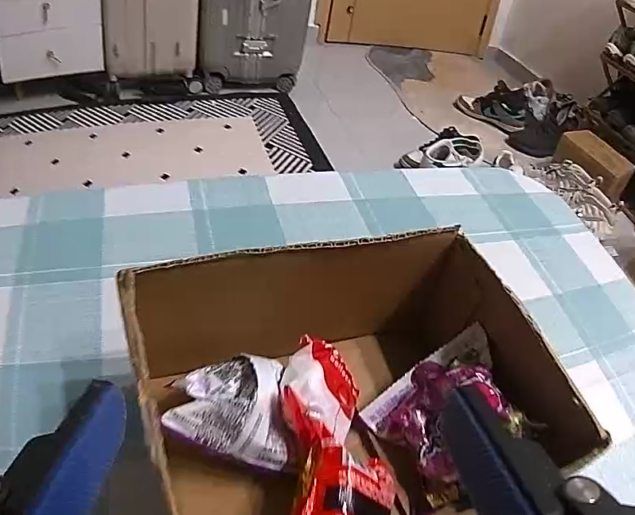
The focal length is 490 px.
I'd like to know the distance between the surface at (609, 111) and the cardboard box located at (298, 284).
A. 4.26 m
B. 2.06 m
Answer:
B
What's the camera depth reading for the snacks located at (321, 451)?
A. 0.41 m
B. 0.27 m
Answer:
B
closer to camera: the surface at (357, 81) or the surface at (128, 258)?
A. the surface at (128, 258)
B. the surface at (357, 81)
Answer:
A
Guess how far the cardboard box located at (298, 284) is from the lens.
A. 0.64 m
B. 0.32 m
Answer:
B
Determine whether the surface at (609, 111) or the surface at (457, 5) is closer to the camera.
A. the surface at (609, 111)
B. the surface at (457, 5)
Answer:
A
